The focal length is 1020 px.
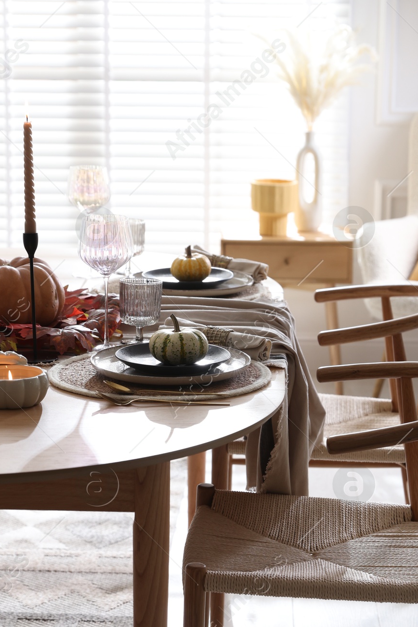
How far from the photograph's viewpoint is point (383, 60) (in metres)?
3.99

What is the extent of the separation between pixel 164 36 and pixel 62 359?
8.48 feet

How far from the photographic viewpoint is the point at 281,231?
12.3ft

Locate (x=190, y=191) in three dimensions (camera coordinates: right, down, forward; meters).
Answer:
(-0.07, -0.49, 4.12)

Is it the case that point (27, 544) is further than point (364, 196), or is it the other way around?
point (364, 196)

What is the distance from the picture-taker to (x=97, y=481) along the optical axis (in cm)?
128

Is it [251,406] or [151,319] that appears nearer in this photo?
[251,406]

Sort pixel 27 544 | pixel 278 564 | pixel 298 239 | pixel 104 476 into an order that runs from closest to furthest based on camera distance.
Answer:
pixel 104 476 < pixel 278 564 < pixel 27 544 < pixel 298 239

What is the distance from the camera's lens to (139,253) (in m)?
2.52

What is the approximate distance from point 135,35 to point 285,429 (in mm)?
2705

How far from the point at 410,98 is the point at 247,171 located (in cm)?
70

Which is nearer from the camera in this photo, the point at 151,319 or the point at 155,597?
the point at 155,597

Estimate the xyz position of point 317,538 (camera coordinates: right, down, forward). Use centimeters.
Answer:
(17, 36, 163)

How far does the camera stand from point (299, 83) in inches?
149

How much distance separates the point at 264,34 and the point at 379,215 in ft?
2.73

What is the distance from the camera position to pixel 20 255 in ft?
9.16

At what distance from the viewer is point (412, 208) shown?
3.88 metres

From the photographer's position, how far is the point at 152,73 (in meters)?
4.06

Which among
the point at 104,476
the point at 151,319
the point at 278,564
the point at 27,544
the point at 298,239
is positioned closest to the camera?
the point at 104,476

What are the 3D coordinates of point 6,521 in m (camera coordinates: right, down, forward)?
(-0.55, 0.56, 2.76)

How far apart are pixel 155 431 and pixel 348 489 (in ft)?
5.67

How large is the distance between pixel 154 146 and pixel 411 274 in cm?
116

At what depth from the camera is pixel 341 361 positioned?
410cm
